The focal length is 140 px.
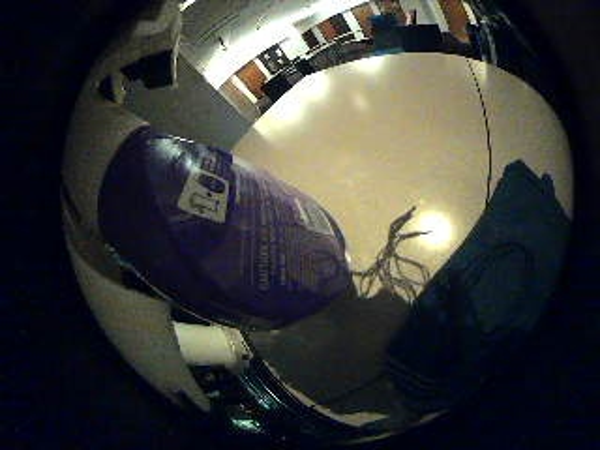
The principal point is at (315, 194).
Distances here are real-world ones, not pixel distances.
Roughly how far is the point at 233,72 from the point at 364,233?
5845 millimetres

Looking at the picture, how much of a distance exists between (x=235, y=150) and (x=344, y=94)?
1.814 feet

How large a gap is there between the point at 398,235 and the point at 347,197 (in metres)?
0.072

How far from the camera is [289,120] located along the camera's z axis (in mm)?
416

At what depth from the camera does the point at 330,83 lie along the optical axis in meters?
0.437

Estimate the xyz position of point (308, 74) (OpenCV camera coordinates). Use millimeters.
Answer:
(-107, -1466, 1484)

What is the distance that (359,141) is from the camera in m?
0.206

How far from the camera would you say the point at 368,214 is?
143 millimetres

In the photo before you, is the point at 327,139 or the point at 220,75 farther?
the point at 220,75

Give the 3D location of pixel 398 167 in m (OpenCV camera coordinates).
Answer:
(0.096, -0.025, 0.150)

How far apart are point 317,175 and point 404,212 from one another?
132 mm

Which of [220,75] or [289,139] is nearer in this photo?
[289,139]

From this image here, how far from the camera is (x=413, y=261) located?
0.319ft

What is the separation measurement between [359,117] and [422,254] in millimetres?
238

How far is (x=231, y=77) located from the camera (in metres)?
3.458

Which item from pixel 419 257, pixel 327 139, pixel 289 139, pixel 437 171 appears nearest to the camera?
pixel 419 257

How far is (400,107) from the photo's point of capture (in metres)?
0.197

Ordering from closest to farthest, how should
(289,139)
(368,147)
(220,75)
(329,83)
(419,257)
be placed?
(419,257), (368,147), (289,139), (329,83), (220,75)

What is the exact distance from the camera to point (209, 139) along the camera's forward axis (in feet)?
4.735

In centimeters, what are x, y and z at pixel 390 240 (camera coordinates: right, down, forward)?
(6.9, 4.8, 11.7)

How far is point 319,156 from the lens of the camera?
237 mm

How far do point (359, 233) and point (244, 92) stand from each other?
19.564 ft
